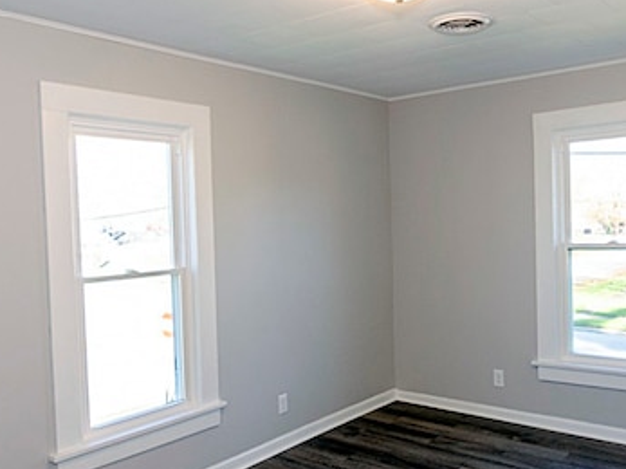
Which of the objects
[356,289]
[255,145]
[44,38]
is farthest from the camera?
[356,289]

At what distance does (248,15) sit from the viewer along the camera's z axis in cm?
292

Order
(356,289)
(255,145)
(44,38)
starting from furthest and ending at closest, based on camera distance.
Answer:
(356,289)
(255,145)
(44,38)

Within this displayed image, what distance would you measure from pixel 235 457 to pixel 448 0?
2761mm

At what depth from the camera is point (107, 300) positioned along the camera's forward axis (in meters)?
3.22

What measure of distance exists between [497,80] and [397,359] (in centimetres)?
227

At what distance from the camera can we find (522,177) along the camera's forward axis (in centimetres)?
453

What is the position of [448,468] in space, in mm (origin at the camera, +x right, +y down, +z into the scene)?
(808, 1401, 3859)

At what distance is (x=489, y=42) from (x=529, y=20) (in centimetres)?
39

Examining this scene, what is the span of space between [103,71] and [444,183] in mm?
2703

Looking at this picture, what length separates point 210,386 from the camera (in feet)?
12.0

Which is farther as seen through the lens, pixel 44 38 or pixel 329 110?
pixel 329 110

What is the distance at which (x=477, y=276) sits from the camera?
4777 mm

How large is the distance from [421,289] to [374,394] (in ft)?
2.94

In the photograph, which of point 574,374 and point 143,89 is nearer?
point 143,89

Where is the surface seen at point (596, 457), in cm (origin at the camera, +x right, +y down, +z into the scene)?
(173, 136, 397)

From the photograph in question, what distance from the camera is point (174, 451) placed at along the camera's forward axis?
347cm

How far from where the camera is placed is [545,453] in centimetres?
405

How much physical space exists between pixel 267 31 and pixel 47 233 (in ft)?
4.67

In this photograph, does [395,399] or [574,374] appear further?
[395,399]

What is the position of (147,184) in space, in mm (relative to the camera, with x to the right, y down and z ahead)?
(-888, -263, 3424)

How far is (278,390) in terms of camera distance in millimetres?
4150

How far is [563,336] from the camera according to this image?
14.6 feet
